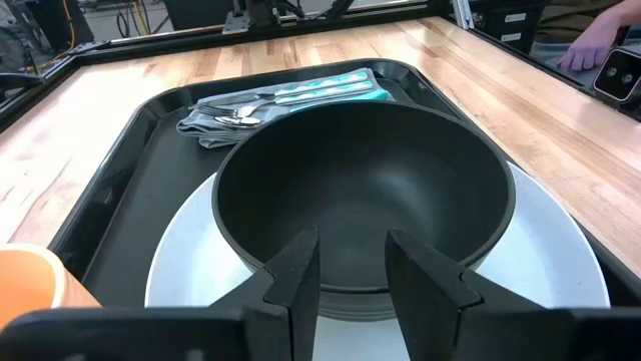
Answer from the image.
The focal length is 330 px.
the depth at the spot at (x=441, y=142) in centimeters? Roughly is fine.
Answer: I'd say 20 cm.
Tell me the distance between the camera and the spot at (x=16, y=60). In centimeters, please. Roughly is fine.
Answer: Estimated at 310 cm.
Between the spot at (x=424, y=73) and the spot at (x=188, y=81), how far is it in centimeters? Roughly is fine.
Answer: Estimated: 36 cm.
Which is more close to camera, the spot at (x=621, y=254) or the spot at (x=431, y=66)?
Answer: The spot at (x=621, y=254) sits closer.
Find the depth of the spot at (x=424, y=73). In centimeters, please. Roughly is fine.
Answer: The depth is 45 cm.
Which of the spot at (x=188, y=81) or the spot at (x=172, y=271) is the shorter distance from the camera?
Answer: Looks like the spot at (x=172, y=271).
